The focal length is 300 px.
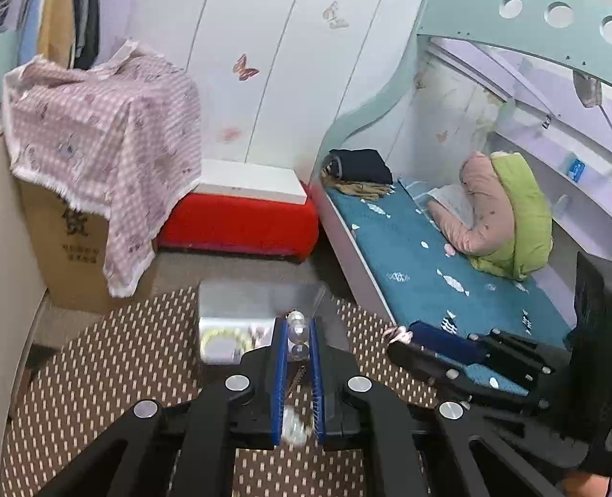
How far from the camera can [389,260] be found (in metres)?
1.098

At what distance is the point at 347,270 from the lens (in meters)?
1.192

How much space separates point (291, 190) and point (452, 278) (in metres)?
0.832

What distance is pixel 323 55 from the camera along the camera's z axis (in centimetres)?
125.3

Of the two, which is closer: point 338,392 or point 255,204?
point 338,392

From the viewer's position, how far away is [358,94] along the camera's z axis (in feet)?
4.650

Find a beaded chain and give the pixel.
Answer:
(297,339)

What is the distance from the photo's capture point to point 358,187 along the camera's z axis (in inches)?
56.33

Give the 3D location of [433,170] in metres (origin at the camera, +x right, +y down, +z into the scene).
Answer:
(0.848, -0.516, 1.804)

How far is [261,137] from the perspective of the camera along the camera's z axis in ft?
4.823

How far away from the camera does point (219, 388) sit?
7.5 centimetres

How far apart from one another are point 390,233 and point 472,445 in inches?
49.48

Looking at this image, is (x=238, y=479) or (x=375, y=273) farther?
(x=375, y=273)

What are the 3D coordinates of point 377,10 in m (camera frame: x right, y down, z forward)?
(0.371, -1.209, 1.123)

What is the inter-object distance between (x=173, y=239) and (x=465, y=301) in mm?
1305

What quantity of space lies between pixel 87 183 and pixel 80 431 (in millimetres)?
658

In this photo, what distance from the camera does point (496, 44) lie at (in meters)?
0.746

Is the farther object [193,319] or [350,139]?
[350,139]
